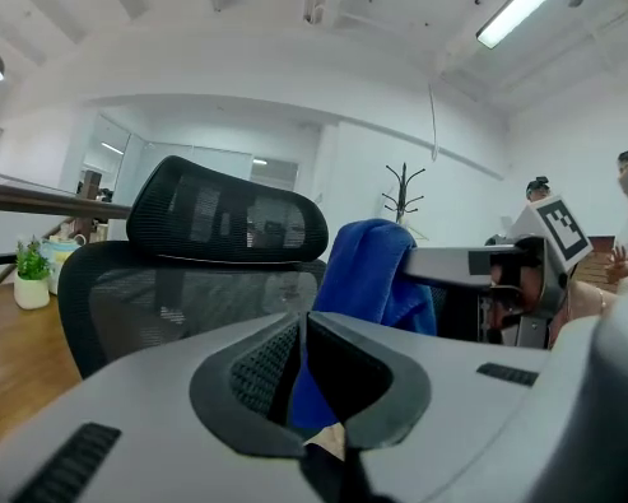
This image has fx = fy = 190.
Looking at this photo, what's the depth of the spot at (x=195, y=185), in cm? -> 26 centimetres
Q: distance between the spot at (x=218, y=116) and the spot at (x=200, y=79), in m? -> 1.92 metres
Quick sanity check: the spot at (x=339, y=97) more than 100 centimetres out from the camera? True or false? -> true
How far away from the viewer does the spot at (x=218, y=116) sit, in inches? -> 110 inches
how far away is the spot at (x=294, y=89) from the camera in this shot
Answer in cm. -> 138 centimetres
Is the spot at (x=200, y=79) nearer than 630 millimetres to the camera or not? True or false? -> false
